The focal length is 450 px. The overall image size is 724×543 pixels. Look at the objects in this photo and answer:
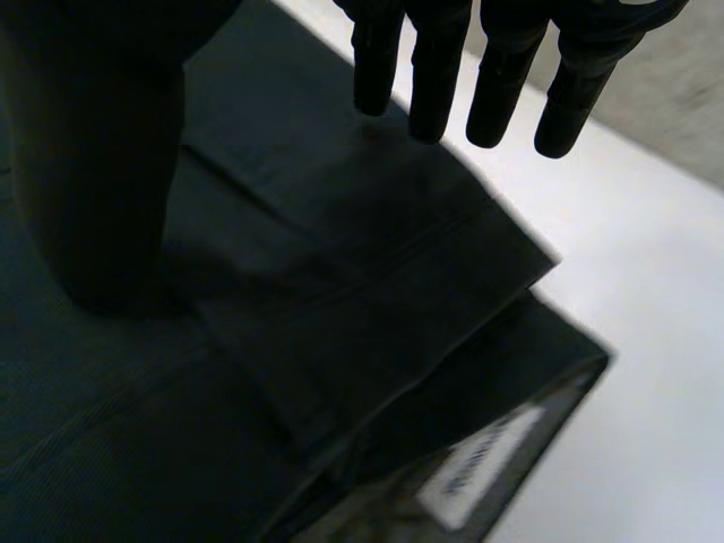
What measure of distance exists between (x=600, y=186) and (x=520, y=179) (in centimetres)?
9.6

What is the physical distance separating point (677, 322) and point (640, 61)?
0.386 m

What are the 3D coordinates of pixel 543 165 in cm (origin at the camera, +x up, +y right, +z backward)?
(9.4, 17.1, -40.9)

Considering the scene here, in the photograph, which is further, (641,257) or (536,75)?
(536,75)

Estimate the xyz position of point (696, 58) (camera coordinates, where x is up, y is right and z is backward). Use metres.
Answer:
(0.230, 0.370, -0.484)

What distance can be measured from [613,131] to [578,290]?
0.386 meters

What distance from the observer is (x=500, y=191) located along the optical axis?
13.67 inches

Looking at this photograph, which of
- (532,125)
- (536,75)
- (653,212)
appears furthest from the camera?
(536,75)

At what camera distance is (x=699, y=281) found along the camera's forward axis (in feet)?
1.083

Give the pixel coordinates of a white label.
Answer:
[475, 473]

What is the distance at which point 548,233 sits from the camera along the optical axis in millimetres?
321

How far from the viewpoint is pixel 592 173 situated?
0.429 metres

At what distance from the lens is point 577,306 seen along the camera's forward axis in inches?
10.54

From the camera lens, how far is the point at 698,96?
49.3cm

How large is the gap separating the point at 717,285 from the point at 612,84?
323 mm

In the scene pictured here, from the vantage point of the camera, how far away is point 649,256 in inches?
13.28

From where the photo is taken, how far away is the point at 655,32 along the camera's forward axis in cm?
50.0

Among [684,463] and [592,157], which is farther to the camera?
[592,157]
